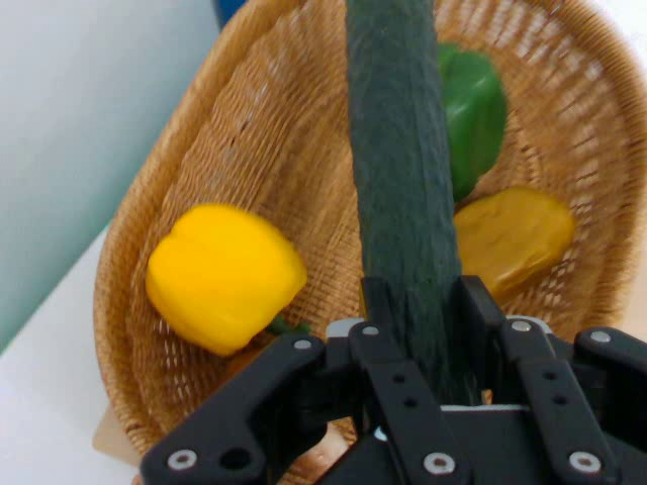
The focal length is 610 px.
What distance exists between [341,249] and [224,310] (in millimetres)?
110

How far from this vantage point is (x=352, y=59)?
0.22 m

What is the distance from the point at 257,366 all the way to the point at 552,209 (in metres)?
0.26

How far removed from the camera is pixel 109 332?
0.31 m

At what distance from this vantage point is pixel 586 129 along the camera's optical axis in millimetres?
395

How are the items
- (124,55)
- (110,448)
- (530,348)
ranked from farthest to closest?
(124,55), (110,448), (530,348)

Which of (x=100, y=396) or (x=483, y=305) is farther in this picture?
(x=100, y=396)

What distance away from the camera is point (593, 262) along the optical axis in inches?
13.47

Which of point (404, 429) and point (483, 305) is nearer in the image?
point (404, 429)

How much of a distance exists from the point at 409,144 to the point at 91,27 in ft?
1.29

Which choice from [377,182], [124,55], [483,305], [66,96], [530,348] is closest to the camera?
[530,348]

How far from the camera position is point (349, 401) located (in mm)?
148

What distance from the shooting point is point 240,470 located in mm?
102

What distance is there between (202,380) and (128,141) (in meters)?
0.30

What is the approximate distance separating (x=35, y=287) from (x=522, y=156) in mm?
400

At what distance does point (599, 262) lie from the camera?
33.7 cm

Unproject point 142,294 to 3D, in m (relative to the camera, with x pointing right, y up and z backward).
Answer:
(-0.103, -0.030, -0.347)

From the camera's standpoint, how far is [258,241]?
324 millimetres

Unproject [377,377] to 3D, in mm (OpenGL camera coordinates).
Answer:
(10, -27, -120)

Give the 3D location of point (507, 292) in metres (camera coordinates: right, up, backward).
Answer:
(0.102, -0.028, -0.343)

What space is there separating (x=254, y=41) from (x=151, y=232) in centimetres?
14.2

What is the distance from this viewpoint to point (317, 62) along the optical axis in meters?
0.43

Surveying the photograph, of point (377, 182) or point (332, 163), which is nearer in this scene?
point (377, 182)
